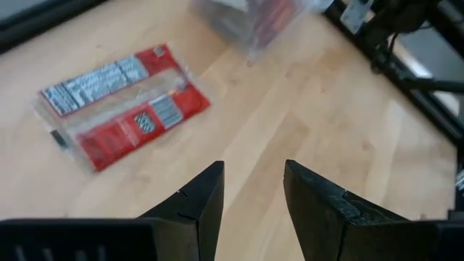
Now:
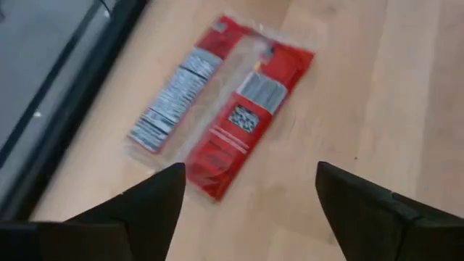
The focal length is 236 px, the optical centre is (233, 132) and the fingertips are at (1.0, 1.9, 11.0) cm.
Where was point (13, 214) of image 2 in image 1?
out of view
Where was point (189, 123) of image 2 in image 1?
[102, 107]
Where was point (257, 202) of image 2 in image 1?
[127, 183]
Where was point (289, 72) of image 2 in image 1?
[190, 107]
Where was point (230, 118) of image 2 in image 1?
[136, 118]
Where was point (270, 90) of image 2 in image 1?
[172, 113]
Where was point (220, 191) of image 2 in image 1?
[103, 165]
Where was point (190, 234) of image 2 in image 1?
[61, 188]
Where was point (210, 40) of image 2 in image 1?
[147, 57]
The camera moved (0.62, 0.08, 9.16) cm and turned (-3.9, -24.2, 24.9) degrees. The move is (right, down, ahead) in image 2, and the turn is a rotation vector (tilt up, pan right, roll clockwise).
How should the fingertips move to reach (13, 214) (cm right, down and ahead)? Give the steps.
Same point in image 1: out of view, so can't triangulate
Depth by eye ≈ 20.4 cm
Right of the camera ≈ -19.3 cm
Down from the camera ≈ 7.2 cm
From the fingertips = (right, down, depth) − fingertips = (-19.3, 7.2, 20.4) − (1.0, 1.9, 11.0) = (-20.3, 5.3, 9.4) cm
Between the fingers? no
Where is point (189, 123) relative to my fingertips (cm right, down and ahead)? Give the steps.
Same point in image 1: (102, 107)
Lens distortion: small
Without the rotation = (102, 107) rotated by (3.9, 24.2, -24.9) degrees = (208, 126)
Parallax in x = 208 − 189 = 19 px
Pixels from centre = 208 − 233 = -25 px
Depth = (focal length × move right − pixels from centre × move ahead) ÷ parallax = (236 × 0.62 − (-25) × 9.16) ÷ 19 = (146.32 − (-229)) ÷ 19 = 375.32 ÷ 19 = 19.8 cm
Right of the camera = (x − centre x) × depth ÷ focal length = (189 − 233) × 19.8 ÷ 236 = -3.7 cm
Down from the camera = (y − centre y) × depth ÷ focal length = (123 − 132) × 19.8 ÷ 236 = -0.8 cm
From the fingertips = (right, down, depth) − fingertips = (-3.7, -0.8, 19.8) − (1.0, 1.9, 11.0) = (-4.7, -2.7, 8.8) cm
Between the fingers? no
